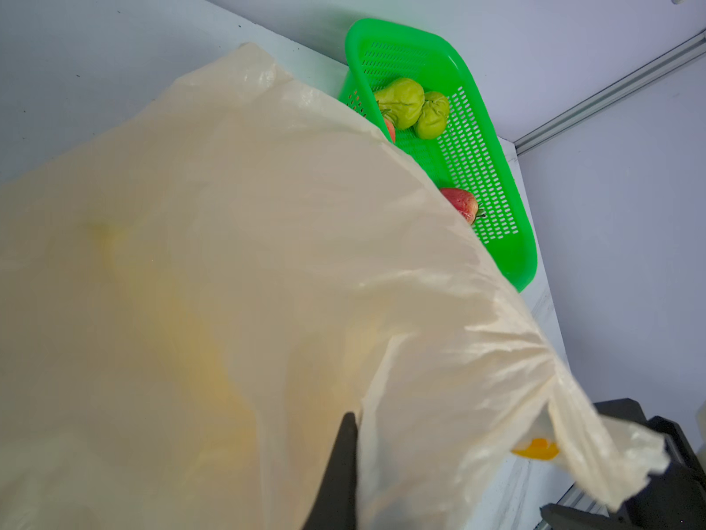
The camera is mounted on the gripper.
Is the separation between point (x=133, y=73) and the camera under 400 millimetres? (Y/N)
Y
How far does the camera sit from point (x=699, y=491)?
Its depth is about 18.9 centimetres.
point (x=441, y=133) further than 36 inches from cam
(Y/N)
N
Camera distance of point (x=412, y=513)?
About 6.5 centimetres from the camera.
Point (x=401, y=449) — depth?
Maybe 7.5 centimetres.
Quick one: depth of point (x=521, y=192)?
The camera is 73.0 centimetres from point (x=521, y=192).
